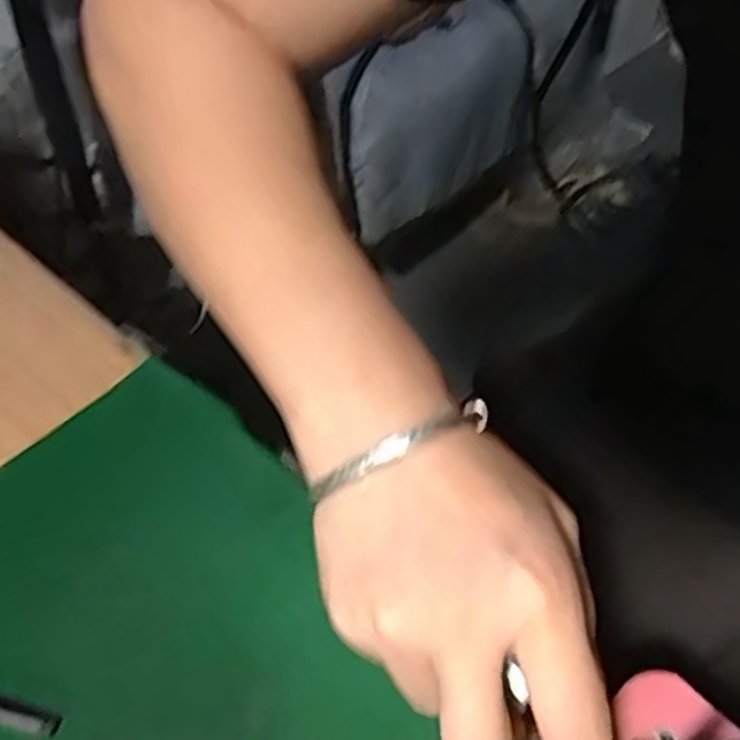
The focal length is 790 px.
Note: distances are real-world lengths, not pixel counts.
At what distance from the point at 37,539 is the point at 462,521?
17.5 cm

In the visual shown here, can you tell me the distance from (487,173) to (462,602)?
131.5cm

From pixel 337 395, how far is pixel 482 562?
71 mm

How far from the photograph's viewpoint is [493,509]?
0.721 feet

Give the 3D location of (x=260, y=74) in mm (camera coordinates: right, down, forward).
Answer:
(-39, -93, 285)

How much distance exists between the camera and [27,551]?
28.9cm

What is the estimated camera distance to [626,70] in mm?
1845

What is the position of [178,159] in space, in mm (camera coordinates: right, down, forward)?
(-70, -71, 296)

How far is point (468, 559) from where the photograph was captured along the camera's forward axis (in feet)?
0.70

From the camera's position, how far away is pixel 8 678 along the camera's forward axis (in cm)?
25.5

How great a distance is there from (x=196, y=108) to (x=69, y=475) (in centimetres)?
14.8

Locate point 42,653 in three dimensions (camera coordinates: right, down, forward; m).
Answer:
(-0.119, 0.103, 0.262)

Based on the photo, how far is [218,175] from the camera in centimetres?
28.8

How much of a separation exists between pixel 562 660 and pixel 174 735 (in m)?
0.13

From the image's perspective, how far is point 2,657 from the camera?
260 mm

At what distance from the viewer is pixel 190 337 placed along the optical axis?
623mm

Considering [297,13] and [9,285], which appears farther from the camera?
[9,285]

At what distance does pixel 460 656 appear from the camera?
20.6 centimetres

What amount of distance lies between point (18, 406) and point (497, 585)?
0.24m
